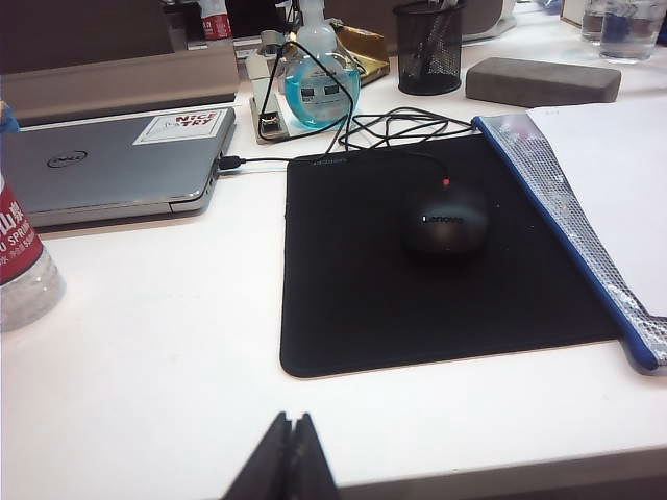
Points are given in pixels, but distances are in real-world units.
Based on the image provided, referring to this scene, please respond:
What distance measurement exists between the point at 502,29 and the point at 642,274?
67.0 centimetres

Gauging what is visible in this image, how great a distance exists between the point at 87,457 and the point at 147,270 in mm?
152

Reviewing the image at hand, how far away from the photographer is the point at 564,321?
27.1 cm

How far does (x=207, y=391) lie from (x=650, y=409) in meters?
0.222

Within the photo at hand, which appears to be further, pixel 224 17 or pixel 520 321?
pixel 224 17

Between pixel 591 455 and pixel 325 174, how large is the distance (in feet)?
1.038

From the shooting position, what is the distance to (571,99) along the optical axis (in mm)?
505

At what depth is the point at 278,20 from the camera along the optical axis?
1667mm

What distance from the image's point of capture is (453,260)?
323 millimetres

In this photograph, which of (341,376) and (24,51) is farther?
(24,51)

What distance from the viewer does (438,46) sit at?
58.7 centimetres

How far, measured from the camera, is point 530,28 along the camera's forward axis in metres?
0.830

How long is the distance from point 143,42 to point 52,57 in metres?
0.145

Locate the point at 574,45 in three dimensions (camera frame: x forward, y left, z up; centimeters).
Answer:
(72.2, -35.7, 30.8)

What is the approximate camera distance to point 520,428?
223 mm

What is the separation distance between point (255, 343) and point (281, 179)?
21.4 centimetres

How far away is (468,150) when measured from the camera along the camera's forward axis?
18.08 inches

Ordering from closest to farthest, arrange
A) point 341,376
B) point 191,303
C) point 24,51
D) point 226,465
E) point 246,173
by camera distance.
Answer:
point 226,465 → point 341,376 → point 191,303 → point 246,173 → point 24,51

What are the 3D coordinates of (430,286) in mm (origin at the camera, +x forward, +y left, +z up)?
(306, -59, -25)

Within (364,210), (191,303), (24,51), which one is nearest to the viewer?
(191,303)

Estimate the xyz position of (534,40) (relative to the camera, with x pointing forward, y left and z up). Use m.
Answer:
(0.766, -0.313, 0.335)

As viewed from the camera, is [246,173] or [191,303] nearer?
[191,303]

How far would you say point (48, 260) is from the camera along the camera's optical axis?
0.332m
